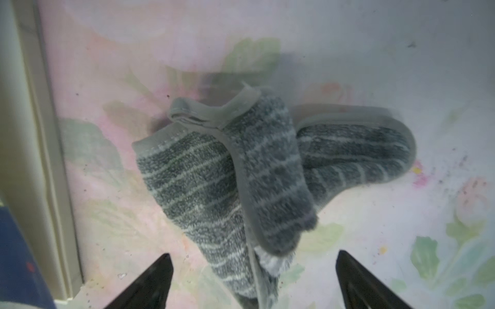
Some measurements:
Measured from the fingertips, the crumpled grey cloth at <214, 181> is 1.9 inches away.
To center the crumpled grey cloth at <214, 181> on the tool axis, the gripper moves 1.0 inches to the left and 0.9 inches up.
